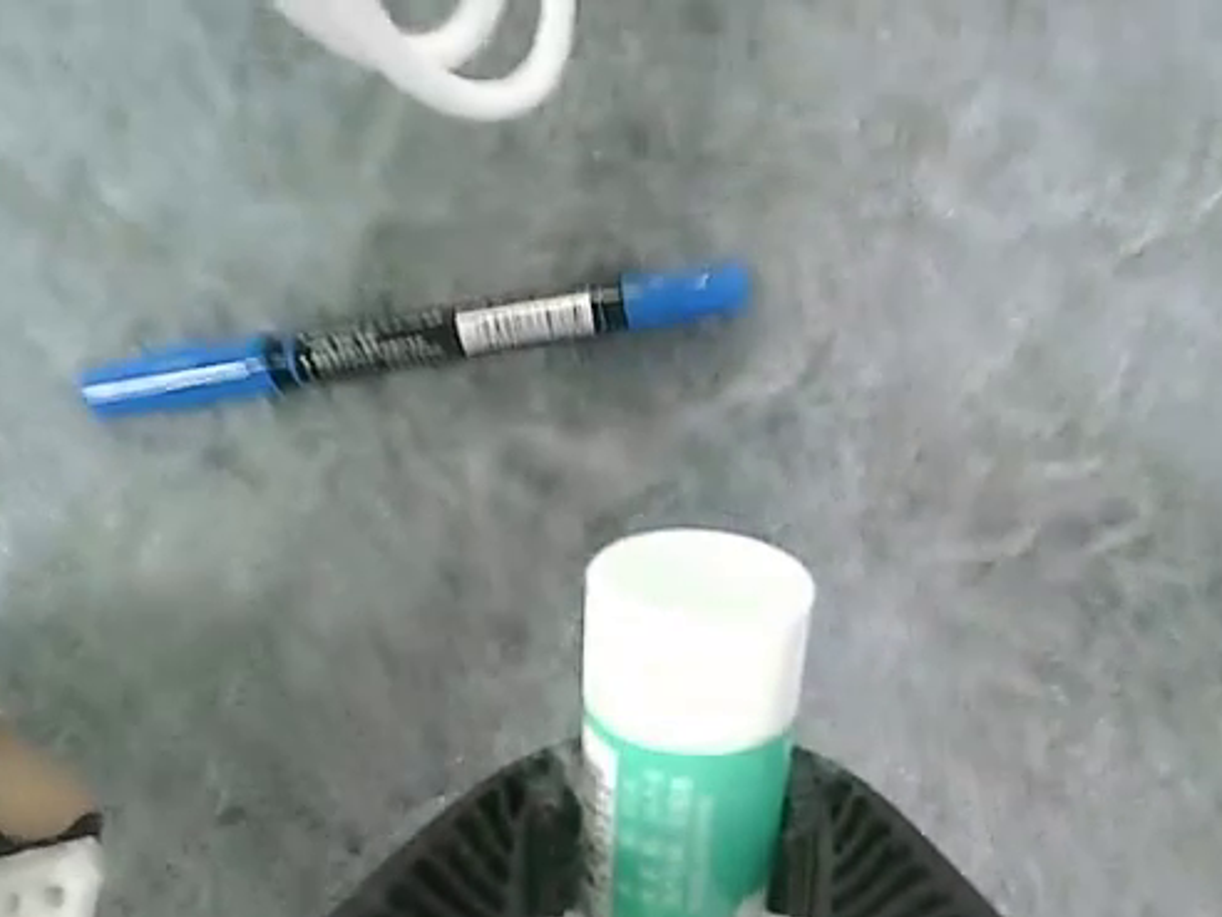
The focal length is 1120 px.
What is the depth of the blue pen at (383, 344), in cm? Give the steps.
Real span ≈ 14.5 cm
Edges: (80, 392), (748, 288)
Span in pixels = √((748 - 80)² + (392 - 288)²) = 676 px
Distance from the camera = focal length × real span / span in pixels = 1120 × 14.5 / 676 = 24.0 cm
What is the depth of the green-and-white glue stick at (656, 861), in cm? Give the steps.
Real span ≈ 2.0 cm
Edges: (588, 857), (771, 868)
Span in pixels = √((771 - 588)² + (868 - 857)²) = 183 px
Distance from the camera = focal length × real span / span in pixels = 1120 × 2.0 / 183 = 12.2 cm
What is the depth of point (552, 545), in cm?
25.3
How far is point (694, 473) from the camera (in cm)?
25.0
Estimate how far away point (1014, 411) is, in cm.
24.8
